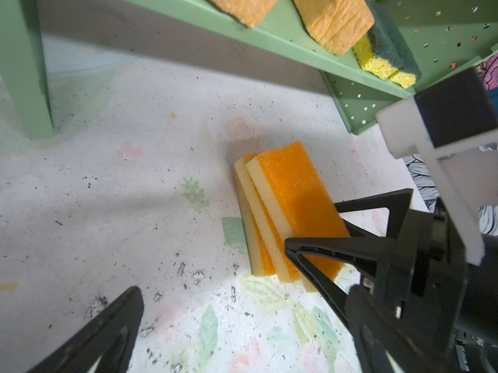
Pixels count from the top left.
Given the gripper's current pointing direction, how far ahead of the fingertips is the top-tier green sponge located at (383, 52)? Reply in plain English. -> Measured along the approach axis, the fingertips are short of the top-tier green sponge located at (383, 52) by 7.0 in.
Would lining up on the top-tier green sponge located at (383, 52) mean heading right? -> Yep
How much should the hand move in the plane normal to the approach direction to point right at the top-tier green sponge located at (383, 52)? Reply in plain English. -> Aligning the claw with the top-tier green sponge located at (383, 52) in the gripper's frame takes 5.5 in to the right and 3.9 in up.
